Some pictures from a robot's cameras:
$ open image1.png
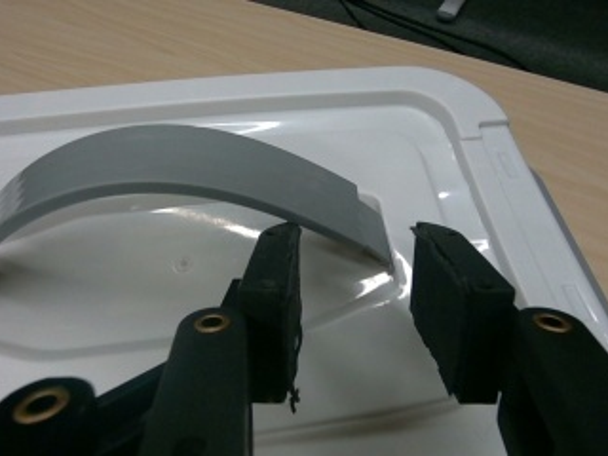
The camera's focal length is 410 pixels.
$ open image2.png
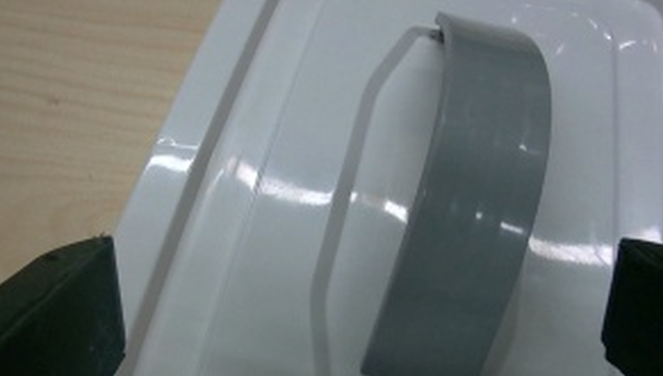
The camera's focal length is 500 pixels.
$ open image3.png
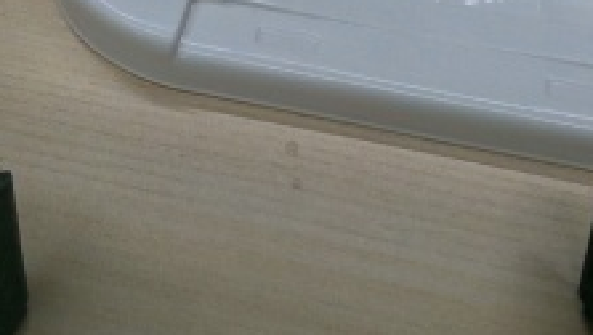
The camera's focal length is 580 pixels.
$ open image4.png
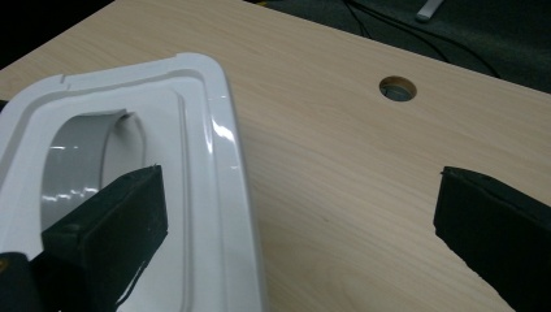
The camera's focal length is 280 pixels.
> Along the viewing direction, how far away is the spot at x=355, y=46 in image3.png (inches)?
4.2 in
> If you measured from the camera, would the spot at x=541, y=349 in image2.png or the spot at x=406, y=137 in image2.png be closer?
the spot at x=541, y=349 in image2.png
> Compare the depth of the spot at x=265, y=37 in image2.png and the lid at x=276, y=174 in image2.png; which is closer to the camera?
the lid at x=276, y=174 in image2.png
